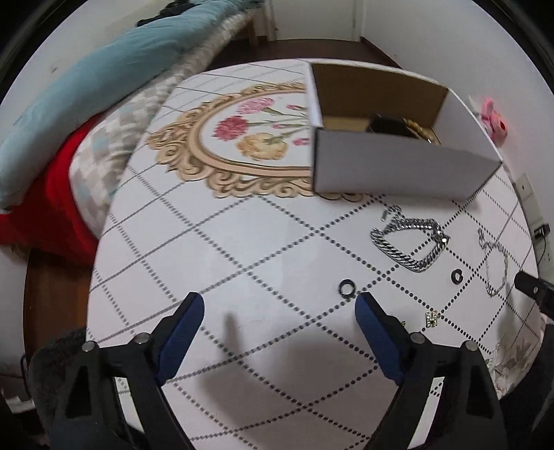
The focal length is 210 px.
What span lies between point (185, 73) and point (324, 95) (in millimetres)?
414

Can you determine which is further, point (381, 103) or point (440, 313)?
point (381, 103)

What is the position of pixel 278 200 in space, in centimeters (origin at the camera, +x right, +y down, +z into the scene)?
(0.0, -2.9, 17.8)

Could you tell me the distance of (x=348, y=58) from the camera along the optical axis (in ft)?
3.83

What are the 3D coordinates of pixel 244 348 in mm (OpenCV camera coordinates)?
(-24, 81, 135)

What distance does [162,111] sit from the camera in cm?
27.0

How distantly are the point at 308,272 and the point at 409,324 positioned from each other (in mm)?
90

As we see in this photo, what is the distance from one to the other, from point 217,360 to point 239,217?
117 mm

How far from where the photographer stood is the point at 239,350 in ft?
0.44

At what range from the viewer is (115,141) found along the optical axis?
250 millimetres

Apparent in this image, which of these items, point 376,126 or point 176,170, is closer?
point 376,126

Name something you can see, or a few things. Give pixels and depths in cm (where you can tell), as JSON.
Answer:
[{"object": "white cardboard box", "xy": [398, 166], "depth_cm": 13.3}, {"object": "black band", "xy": [388, 125]}, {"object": "blue quilt", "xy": [87, 87]}, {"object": "thin silver chain", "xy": [493, 267]}, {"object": "thick silver chain bracelet", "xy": [410, 244]}, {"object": "floral medallion", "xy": [242, 138], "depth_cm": 21.4}]

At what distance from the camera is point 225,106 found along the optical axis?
0.25 m

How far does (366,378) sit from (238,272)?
0.411ft

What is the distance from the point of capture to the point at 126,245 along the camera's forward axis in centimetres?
17.7

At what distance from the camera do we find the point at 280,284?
151 mm

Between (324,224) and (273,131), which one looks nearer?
(324,224)

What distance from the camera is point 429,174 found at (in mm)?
135
